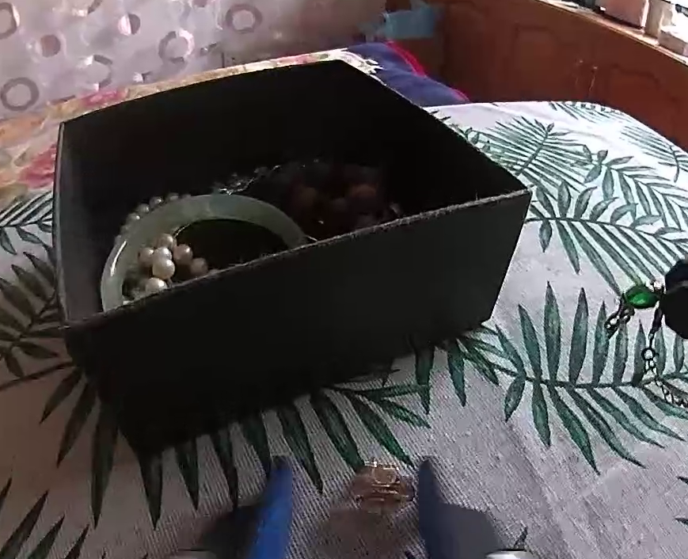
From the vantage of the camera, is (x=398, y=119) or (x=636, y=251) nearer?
(x=398, y=119)

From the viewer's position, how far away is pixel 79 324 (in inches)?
3.49

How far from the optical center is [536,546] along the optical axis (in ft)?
0.356

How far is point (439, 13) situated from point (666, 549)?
1905 millimetres

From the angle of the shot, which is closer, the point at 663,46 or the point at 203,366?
the point at 203,366

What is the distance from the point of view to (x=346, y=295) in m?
0.121

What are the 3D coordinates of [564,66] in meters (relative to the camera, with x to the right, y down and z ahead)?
(0.659, -0.675, 1.282)

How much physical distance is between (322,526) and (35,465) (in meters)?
0.091

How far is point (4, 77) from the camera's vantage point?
1402mm

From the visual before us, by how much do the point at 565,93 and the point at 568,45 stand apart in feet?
0.516

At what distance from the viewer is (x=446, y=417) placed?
0.139 meters

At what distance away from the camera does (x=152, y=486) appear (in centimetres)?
11.9

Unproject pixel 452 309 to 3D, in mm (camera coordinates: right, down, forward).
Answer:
(34, 9, 150)

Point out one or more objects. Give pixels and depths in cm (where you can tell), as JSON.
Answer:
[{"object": "black box", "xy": [292, 286], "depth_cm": 11.0}, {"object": "pale green bangle", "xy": [197, 222]}, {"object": "small gold earring", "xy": [379, 488], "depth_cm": 11.4}, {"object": "palm-leaf cloth", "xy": [632, 523], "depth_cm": 11.1}]

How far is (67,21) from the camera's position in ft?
4.635

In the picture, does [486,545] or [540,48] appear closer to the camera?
[486,545]

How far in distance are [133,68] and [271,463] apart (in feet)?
6.445

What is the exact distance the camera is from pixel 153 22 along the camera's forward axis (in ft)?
5.235
